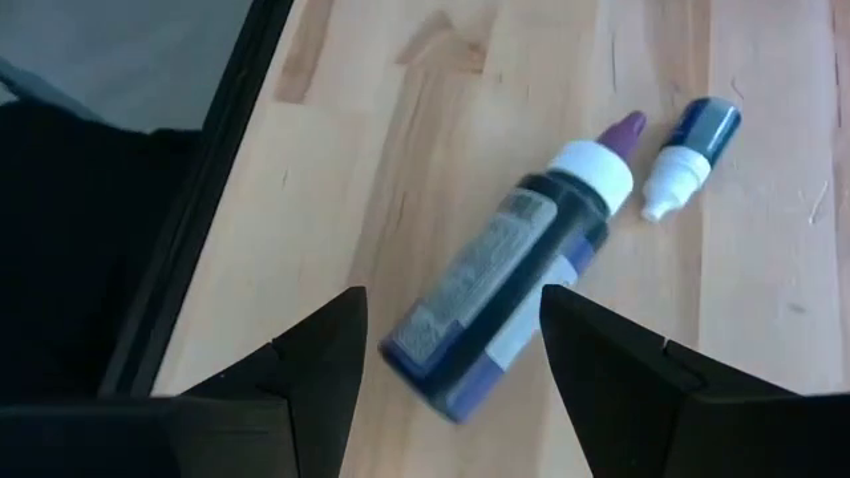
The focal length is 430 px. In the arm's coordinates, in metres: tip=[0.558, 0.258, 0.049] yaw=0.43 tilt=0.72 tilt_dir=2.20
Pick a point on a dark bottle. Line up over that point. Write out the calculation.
Dark bottle: pixel (511, 287)
Spot straight below the gripper: (467, 317)
Offset right in the image ≈ 0.013 m
Offset up in the image ≈ 0.008 m
Image right, in the arm's axes = (cos(yaw), sin(yaw)) = (cos(0.43), sin(0.43)) = (0.909, 0.417)
Image up, in the arm's axes = (-sin(yaw), cos(yaw)) = (-0.417, 0.909)
Move = offset right × image right + offset up × image up = 0.013 × (0.909, 0.417) + 0.008 × (-0.417, 0.909) = (0.008, 0.013) m
Goal = tip + move = (0.558, 0.258) + (0.008, 0.013) = (0.566, 0.271) m
Length of the move = √(0.008² + 0.013²) = 0.015 m
Lined up to begin with (within 0.02 m)? 0.015 < 0.02, so yes
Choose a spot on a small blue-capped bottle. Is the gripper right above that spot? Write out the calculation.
Small blue-capped bottle: pixel (691, 152)
Spot straight below the gripper: (467, 317)
Offset right in the image ≈ 0.076 m
Offset up in the image ≈ 0.056 m
Image right, in the arm's axes = (cos(yaw), sin(yaw)) = (cos(0.43), sin(0.43)) = (0.909, 0.417)
Image up, in the arm's axes = (-sin(yaw), cos(yaw)) = (-0.417, 0.909)
Move = offset right × image right + offset up × image up = 0.076 × (0.909, 0.417) + 0.056 × (-0.417, 0.909) = (0.046, 0.083) m
Goal = tip + move = (0.558, 0.258) + (0.046, 0.083) = (0.604, 0.341) m
Length of the move = √(0.046² + 0.083²) = 0.095 m
Lined up (within 0.02 m)? 0.095 ≥ 0.02, so no
